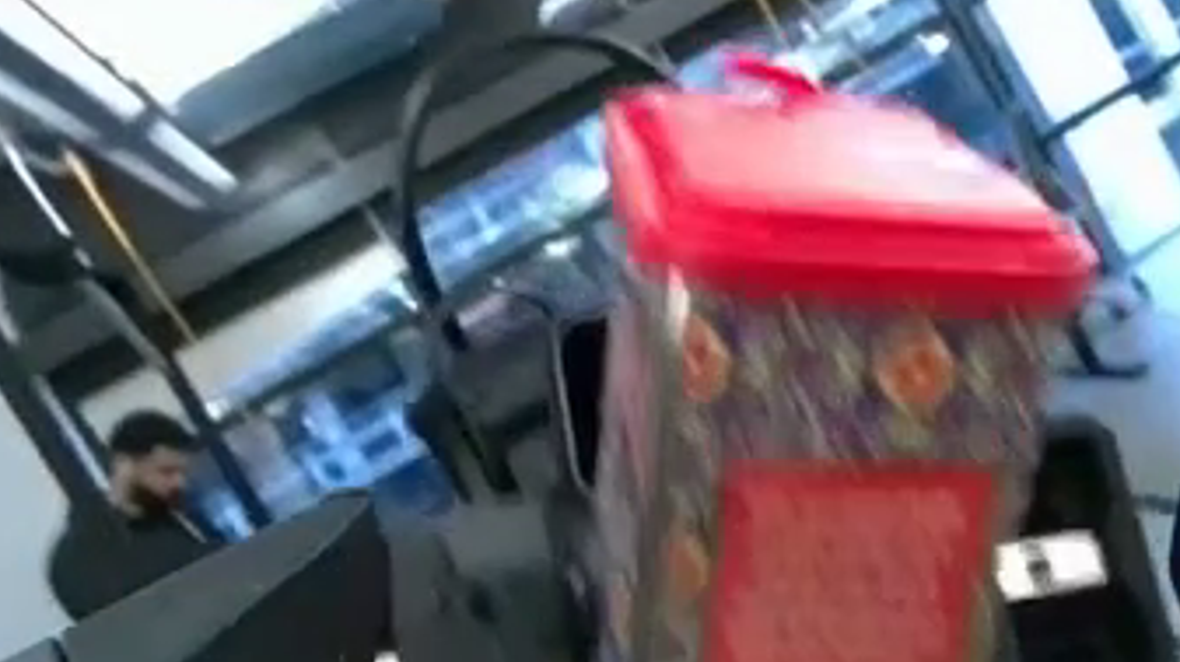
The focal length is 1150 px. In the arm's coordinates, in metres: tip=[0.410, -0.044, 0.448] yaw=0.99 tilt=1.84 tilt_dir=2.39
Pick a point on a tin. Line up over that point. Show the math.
Tin: pixel (814, 537)
Going straight down, the gripper lands at: (814, 548)
Offset right in the image ≈ 0.001 m
Offset up in the image ≈ 0.010 m
Image right, in the arm's axes = (cos(yaw), sin(yaw)) = (cos(0.99), sin(0.99)) = (0.549, 0.836)
Image up, in the arm's axes = (-sin(yaw), cos(yaw)) = (-0.836, 0.549)
Move = offset right * image right + offset up * image up = 0.001 * (0.549, 0.836) + 0.010 * (-0.836, 0.549) = (-0.008, 0.006) m
New position = tip + move = (0.410, -0.044) + (-0.008, 0.006) = (0.402, -0.038) m
Distance to move = sqrt((-0.008)^2 + 0.006^2) = 0.010 m
Already lined up (within 0.02 m)? 0.010 < 0.02, so yes
